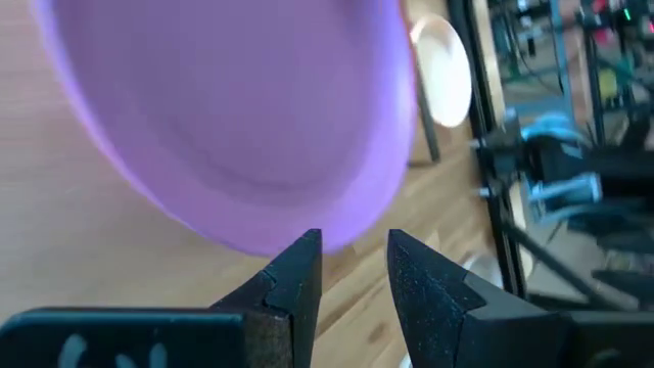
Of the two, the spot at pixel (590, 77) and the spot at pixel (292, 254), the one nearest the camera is the spot at pixel (292, 254).
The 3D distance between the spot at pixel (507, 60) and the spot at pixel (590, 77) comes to 98.3 cm.
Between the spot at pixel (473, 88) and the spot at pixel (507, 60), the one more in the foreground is the spot at pixel (473, 88).
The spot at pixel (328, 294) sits 41.3 cm from the camera.
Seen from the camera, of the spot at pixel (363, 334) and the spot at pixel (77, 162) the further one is the spot at pixel (363, 334).
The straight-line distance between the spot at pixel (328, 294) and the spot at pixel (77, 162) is 29.5 cm.
